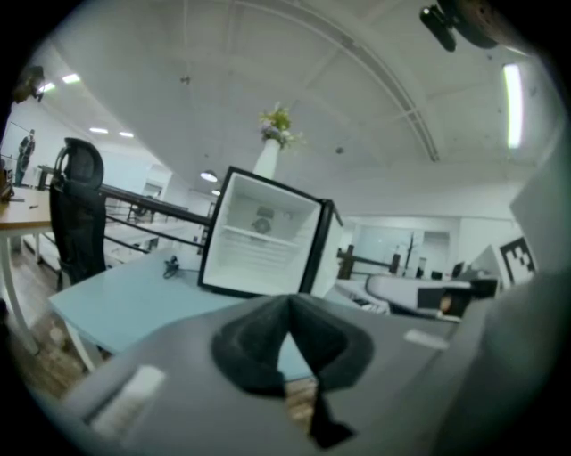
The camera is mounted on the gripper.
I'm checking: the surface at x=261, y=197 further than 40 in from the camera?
no

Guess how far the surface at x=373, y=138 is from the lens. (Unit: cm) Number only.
218.3

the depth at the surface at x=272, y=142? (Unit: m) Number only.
0.574

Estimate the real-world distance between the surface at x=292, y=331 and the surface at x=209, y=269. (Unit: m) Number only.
0.437

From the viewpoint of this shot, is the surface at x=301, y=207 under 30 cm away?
no

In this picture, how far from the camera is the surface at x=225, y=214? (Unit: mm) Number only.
491

